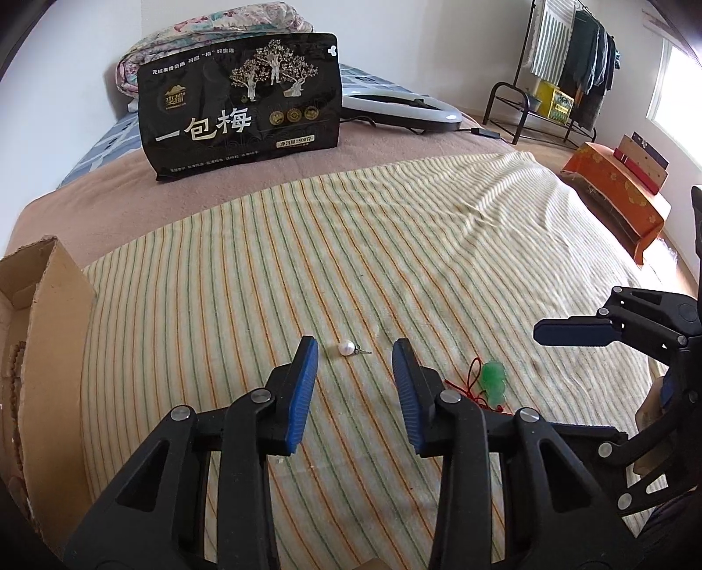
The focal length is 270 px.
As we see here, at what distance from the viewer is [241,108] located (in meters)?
0.236

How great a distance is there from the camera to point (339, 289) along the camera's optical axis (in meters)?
0.172

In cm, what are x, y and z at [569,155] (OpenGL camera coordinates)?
(195.3, 109.3, -165.6)

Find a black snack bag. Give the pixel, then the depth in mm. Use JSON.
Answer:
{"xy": [242, 100], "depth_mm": 232}

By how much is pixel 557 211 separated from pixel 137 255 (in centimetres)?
46.1

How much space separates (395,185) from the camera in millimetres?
251

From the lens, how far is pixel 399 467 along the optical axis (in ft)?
0.349

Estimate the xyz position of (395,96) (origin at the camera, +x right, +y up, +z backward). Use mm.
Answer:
(95, 392, -488)

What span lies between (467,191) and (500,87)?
190.0cm

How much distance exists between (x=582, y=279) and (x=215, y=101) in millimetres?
426

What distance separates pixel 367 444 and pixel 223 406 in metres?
0.076

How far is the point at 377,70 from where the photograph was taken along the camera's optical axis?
4.191 ft

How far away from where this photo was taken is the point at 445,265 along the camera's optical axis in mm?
191

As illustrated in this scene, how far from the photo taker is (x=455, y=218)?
8.94 inches

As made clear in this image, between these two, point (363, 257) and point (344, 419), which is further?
point (363, 257)

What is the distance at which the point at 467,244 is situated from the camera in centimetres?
20.9

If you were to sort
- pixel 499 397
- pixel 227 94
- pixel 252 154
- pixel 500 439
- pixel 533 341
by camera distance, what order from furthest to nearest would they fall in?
pixel 252 154, pixel 227 94, pixel 533 341, pixel 499 397, pixel 500 439

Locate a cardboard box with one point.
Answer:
[40,307]

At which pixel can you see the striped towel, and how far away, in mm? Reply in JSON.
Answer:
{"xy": [306, 244], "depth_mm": 194}

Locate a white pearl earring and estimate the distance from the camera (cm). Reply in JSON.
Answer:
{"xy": [347, 348], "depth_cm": 14.3}

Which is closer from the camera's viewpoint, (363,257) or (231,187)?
(363,257)

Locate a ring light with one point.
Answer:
(403,107)
